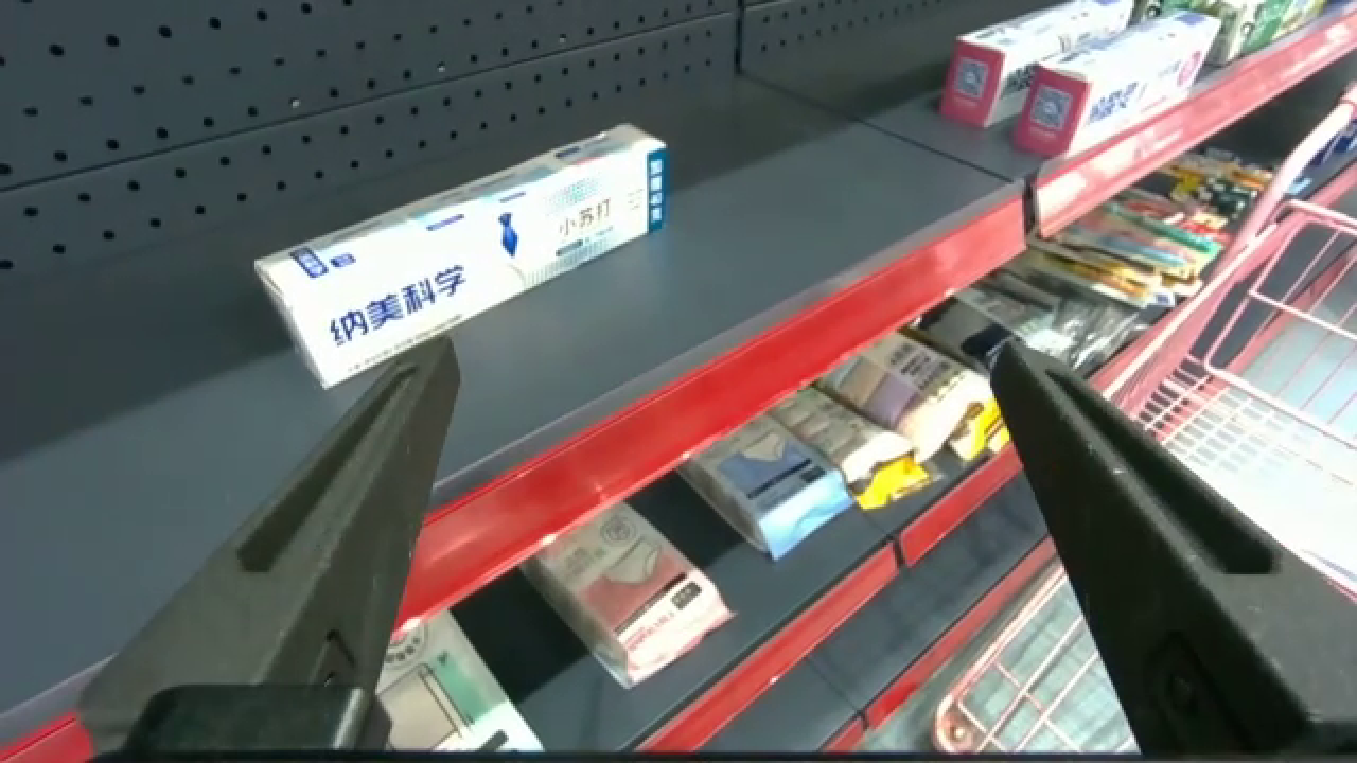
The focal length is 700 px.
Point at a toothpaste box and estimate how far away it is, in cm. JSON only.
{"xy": [378, 285], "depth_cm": 29.7}
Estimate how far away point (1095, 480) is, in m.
0.099
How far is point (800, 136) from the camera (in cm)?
50.6
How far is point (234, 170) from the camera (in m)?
0.429
